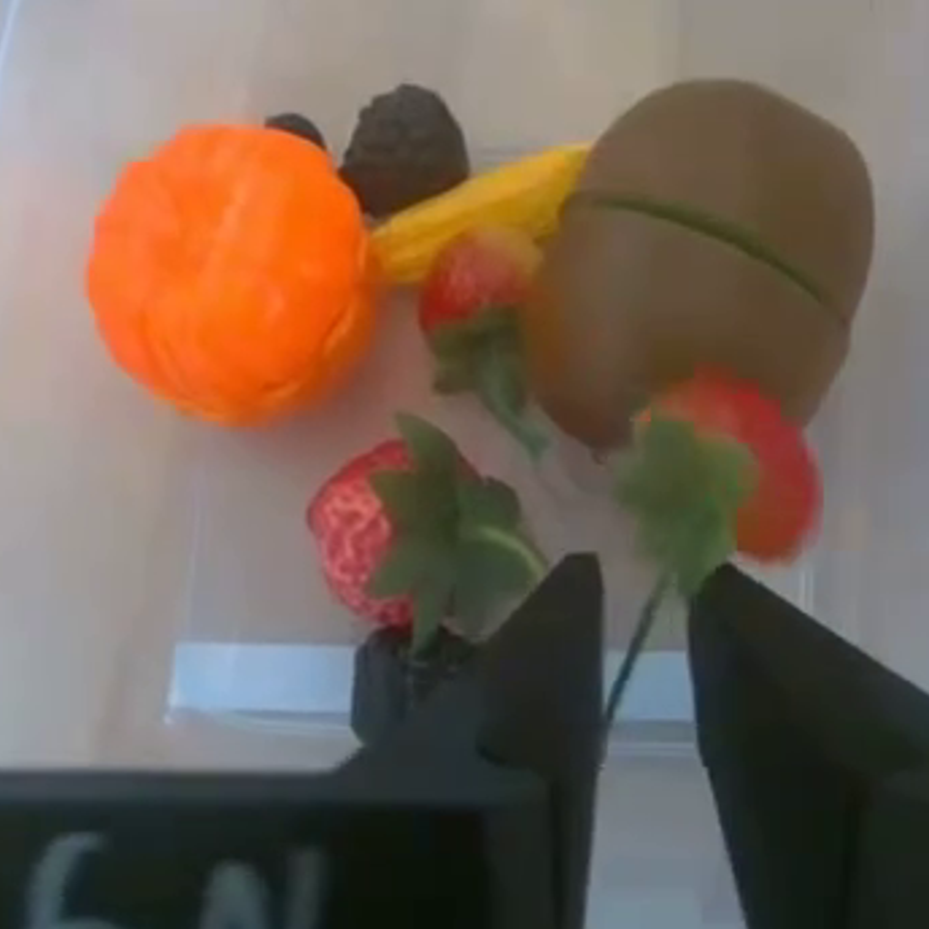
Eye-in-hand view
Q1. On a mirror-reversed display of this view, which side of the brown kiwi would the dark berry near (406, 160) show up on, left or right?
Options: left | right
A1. right

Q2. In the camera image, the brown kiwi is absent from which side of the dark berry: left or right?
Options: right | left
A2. left

